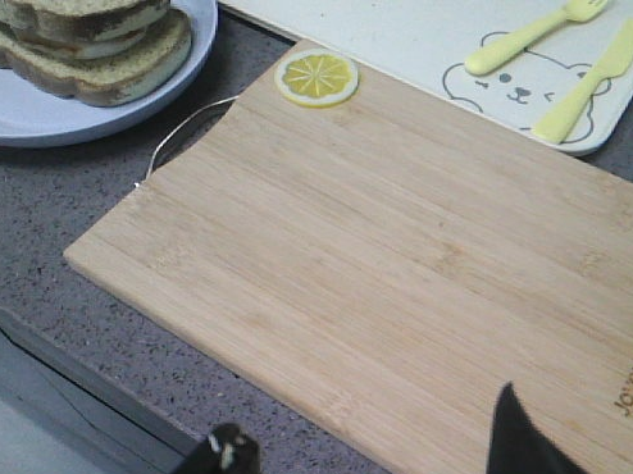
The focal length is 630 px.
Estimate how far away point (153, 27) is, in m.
0.459
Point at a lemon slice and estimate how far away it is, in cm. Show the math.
Position in the image: (314, 77)
Opposite edges: (274, 77), (358, 77)
Size in pixels = 358 − 274 = 84 px
Physical size ≈ 5.9 cm
Distance from the camera = focal length × physical size ÷ size in pixels = 630 × 5.9 ÷ 84 = 44.2 cm
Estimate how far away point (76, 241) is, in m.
0.371
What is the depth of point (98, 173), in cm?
41.9
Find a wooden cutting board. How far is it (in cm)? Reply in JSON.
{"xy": [385, 256], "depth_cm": 37.0}
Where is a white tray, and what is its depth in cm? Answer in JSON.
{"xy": [419, 41], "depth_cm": 49.7}
